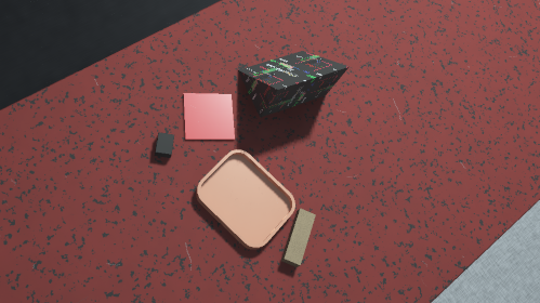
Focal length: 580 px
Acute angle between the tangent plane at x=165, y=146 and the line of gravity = 90 deg
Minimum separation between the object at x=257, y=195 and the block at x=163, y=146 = 5.1 cm
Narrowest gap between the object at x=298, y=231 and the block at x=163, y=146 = 18.5 cm
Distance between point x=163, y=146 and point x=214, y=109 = 9.5 cm
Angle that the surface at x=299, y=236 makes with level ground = 1 deg
